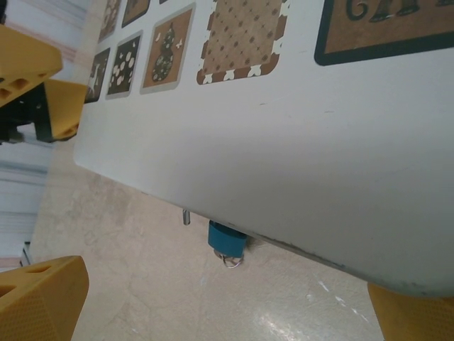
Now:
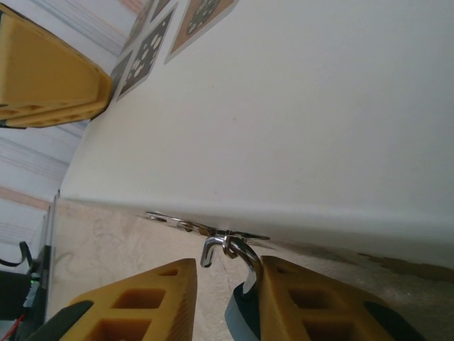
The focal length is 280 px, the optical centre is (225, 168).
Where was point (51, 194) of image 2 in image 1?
[19, 249]
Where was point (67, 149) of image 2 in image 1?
[22, 199]
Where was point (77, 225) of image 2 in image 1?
[65, 252]
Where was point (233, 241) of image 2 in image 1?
moved
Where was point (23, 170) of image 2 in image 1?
out of view
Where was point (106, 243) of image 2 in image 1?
[103, 243]
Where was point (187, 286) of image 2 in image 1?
on the gripper
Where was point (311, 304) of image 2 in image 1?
on the gripper
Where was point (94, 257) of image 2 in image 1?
[97, 260]
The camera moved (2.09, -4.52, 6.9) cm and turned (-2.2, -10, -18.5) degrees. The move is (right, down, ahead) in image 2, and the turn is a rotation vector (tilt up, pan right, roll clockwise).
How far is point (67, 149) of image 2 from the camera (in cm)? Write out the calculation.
Match in image 1: (22, 199)
Lens distortion: small
Corrected for the turn = (22, 199) rotated by (2.2, 10, 18.5) degrees = (90, 134)
Shift in x = 90 - 67 = 23 px
Pixels from centre = 90 - 225 = -135 px
Depth = (focal length × move right - pixels from centre × move ahead) / shift = (280 × 2.09 - (-135) × 6.9) / 23 = (585.2 - (-931.5)) / 23 = 1516.7 / 23 = 65.9 cm
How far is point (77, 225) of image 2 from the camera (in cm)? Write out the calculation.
Match in image 1: (65, 252)
Lens distortion: small
Corrected for the turn = (65, 252) rotated by (2.2, 10, 18.5) degrees = (110, 192)
Shift in x = 110 - 77 = 33 px
Pixels from centre = 110 - 225 = -115 px
Depth = (focal length × move right - pixels from centre × move ahead) / shift = (280 × 2.09 - (-115) × 6.9) / 33 = (585.2 - (-793.5)) / 33 = 1378.7 / 33 = 41.8 cm
